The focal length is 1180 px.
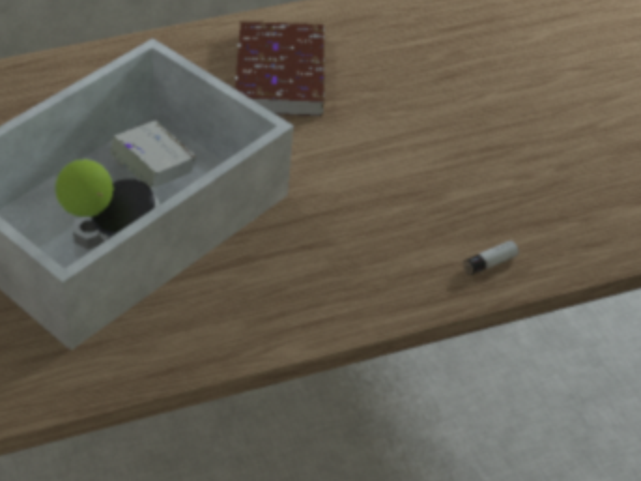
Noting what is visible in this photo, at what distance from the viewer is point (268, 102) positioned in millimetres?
1685

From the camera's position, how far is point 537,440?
2.212 m

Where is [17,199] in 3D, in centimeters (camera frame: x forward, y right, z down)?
(153.5, -40.1, -5.5)

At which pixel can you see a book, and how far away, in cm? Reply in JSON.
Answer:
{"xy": [281, 66], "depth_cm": 173.3}

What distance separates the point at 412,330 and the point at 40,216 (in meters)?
0.501

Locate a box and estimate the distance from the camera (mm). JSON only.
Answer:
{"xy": [152, 154], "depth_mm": 1475}

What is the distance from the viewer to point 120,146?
147.7 centimetres

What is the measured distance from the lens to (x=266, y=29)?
1.795 metres

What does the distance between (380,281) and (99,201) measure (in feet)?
1.187

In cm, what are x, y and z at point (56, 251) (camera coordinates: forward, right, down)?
(147.4, -33.4, 1.4)

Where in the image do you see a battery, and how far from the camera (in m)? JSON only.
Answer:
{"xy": [490, 257], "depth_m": 1.502}

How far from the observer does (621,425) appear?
2.253m

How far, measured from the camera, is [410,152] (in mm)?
1661

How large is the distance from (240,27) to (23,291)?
613mm

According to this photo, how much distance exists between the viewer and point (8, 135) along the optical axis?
1458mm

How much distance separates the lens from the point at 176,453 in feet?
6.957
